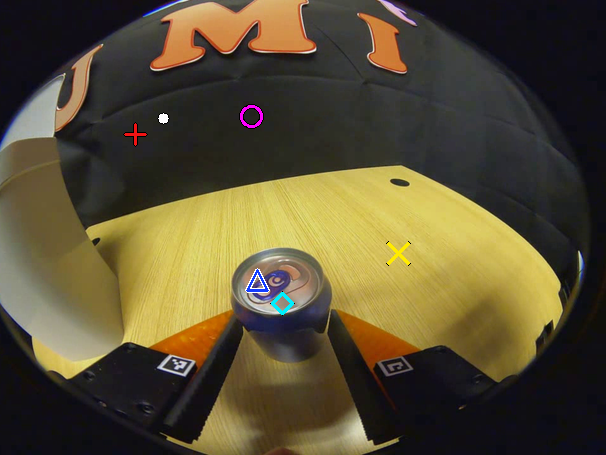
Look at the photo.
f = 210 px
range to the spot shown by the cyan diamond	0.10 m
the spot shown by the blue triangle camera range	0.11 m
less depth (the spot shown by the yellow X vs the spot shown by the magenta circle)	The spot shown by the yellow X
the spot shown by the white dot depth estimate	0.34 m
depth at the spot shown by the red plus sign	0.33 m
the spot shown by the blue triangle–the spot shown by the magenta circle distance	0.47 m
